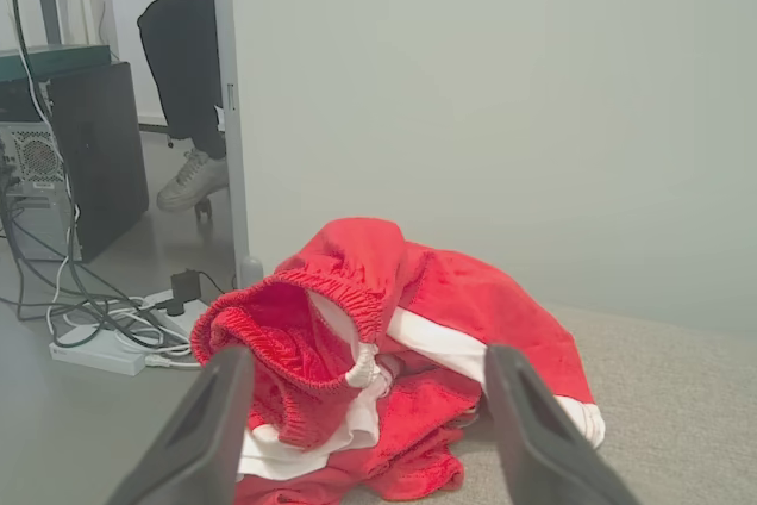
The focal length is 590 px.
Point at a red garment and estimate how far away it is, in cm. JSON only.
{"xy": [369, 324], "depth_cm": 25.6}
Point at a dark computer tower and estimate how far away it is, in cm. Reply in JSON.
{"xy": [88, 95], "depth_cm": 152.6}
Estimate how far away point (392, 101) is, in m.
0.77
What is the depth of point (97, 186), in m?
1.60
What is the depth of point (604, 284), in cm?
77.7
